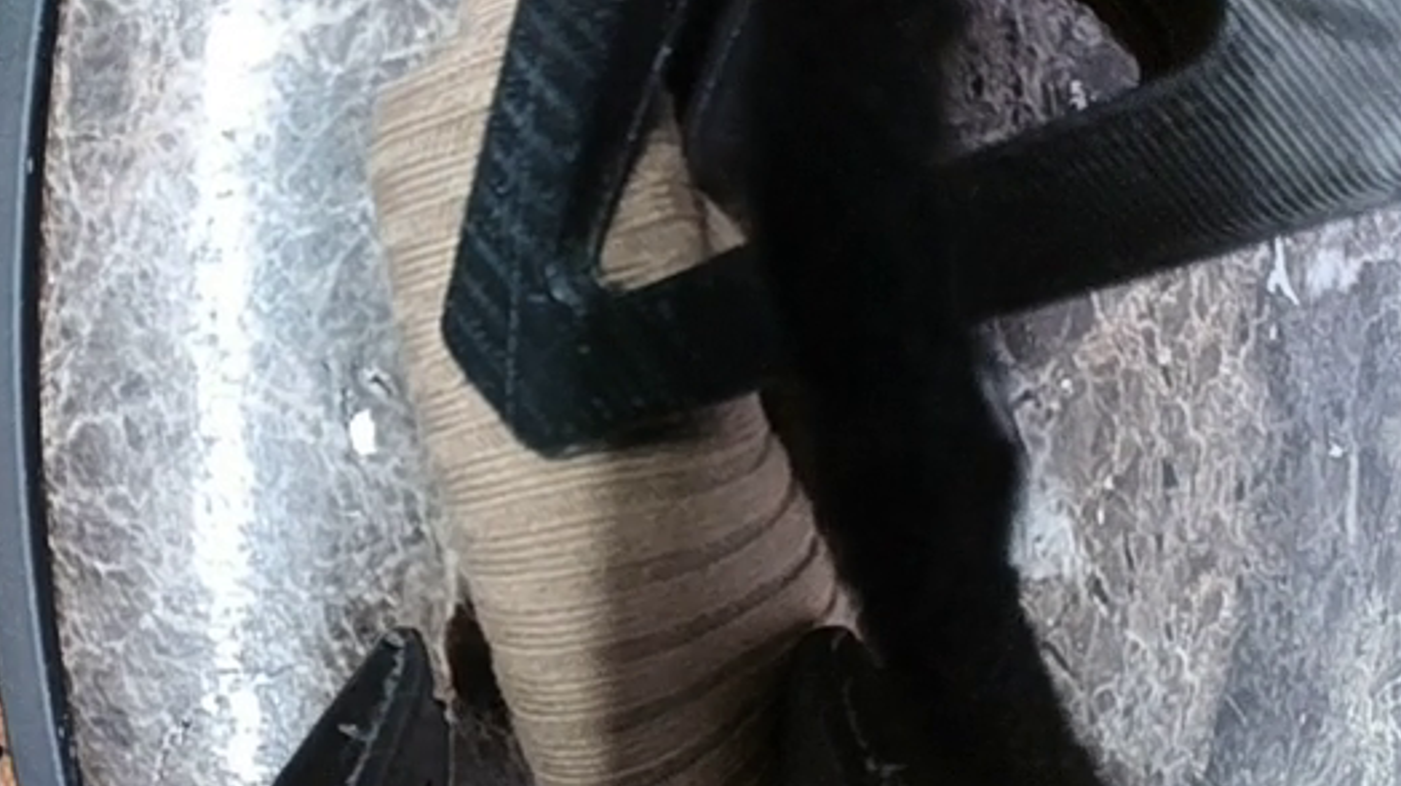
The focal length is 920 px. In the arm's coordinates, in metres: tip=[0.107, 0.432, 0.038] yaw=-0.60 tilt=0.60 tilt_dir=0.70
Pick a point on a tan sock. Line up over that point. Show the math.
Tan sock: at (648, 581)
Where the gripper would land: (617, 684)
Offset right in the image ≈ 0.003 m
Offset up in the image ≈ 0.010 m
Image right, in the arm's axes = (cos(yaw), sin(yaw)) = (cos(-0.60), sin(-0.60)) = (0.825, -0.565)
Image up, in the arm's axes = (-sin(yaw), cos(yaw)) = (0.565, 0.825)
Move = offset right * image right + offset up * image up = 0.003 * (0.825, -0.565) + 0.010 * (0.565, 0.825) = (0.008, 0.007) m
Target = tip + move = (0.107, 0.432) + (0.008, 0.007) = (0.115, 0.439) m
Distance to move = sqrt(0.008^2 + 0.007^2) = 0.011 m
Lined up to begin with (within 0.02 m)? 0.011 < 0.02, so yes
